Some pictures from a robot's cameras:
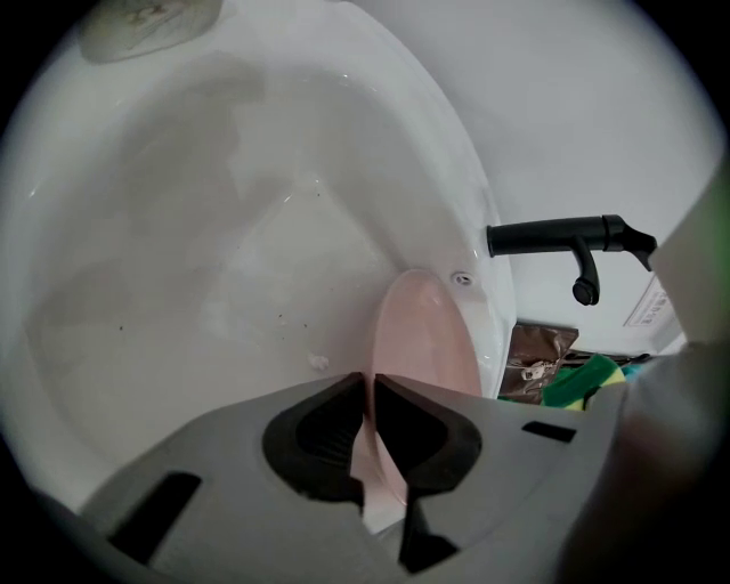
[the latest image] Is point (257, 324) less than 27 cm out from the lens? Yes.
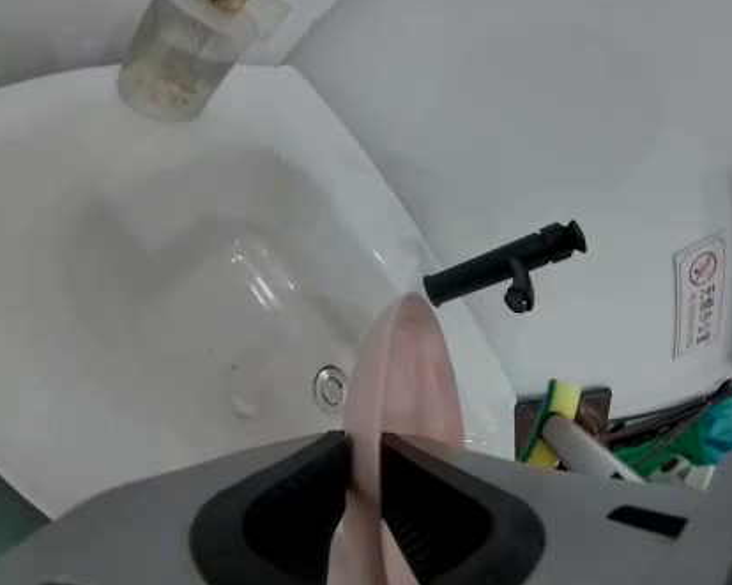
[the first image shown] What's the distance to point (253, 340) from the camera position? 12.8 cm.
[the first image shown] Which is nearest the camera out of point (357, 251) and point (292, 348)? Point (292, 348).
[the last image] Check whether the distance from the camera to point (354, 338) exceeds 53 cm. No.
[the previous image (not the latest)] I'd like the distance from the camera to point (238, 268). 11.5 cm.
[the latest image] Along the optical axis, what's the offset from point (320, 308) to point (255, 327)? -6.1 cm.
